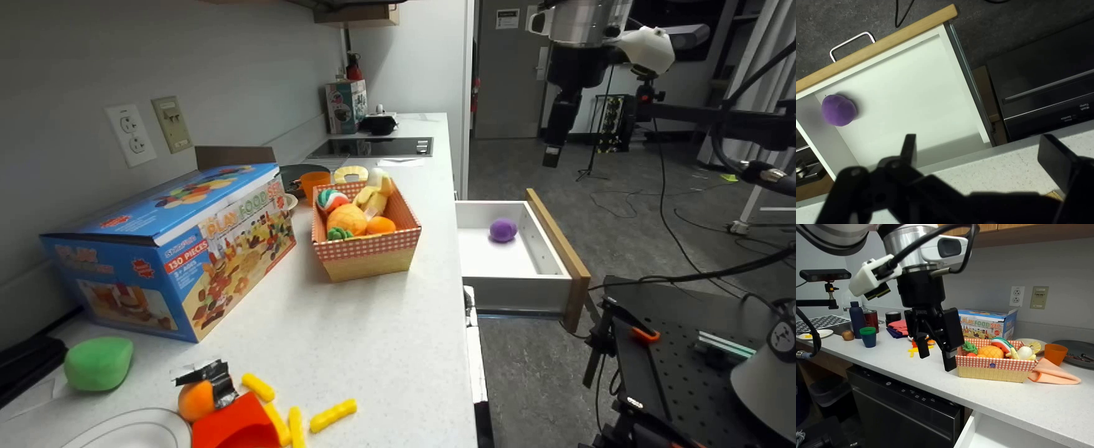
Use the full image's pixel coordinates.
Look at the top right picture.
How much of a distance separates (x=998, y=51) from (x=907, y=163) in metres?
1.098

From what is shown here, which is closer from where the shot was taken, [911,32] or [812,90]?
[911,32]

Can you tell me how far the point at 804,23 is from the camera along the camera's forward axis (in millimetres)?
1218

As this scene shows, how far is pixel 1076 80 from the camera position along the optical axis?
469 mm

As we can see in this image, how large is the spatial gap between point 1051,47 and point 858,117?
2.130 feet

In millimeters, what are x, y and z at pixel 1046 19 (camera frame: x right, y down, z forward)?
(456, -416, 1050)

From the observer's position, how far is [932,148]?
57.1 centimetres

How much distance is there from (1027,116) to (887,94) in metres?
0.307

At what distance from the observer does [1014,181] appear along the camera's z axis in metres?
0.398

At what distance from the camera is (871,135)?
57.9cm

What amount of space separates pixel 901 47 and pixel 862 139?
0.983 ft

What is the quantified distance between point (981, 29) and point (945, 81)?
0.709 metres

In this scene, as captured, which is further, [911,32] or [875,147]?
[875,147]

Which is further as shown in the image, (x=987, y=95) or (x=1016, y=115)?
(x=987, y=95)

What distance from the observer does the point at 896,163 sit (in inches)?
4.48

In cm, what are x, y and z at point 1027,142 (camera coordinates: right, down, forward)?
(13.6, 5.1, 38.3)

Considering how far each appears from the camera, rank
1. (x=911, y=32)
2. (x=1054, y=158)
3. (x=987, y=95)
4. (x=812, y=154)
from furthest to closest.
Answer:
(x=812, y=154) > (x=987, y=95) > (x=911, y=32) > (x=1054, y=158)

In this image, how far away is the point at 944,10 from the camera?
0.346m

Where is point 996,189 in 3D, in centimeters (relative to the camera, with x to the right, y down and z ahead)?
(9.1, 13.8, 40.8)

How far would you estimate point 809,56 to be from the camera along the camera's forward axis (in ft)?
4.264

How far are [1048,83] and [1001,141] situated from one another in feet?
0.551

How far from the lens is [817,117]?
1.786 feet

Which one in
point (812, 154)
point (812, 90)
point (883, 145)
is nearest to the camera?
point (812, 90)
